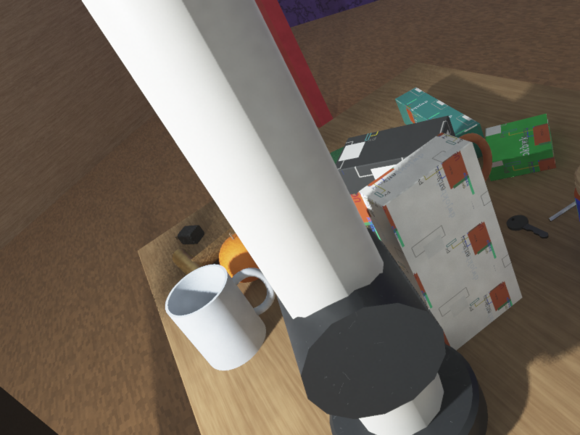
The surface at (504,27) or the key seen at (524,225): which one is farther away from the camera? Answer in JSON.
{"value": "surface at (504,27)"}
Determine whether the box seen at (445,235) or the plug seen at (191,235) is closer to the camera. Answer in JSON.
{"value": "box"}
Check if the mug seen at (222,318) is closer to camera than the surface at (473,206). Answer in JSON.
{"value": false}
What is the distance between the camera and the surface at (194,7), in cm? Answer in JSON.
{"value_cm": 23.8}
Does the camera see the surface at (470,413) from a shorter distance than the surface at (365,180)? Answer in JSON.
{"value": true}
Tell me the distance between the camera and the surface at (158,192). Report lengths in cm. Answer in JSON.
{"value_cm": 289.2}
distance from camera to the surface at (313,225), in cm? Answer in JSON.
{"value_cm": 30.3}
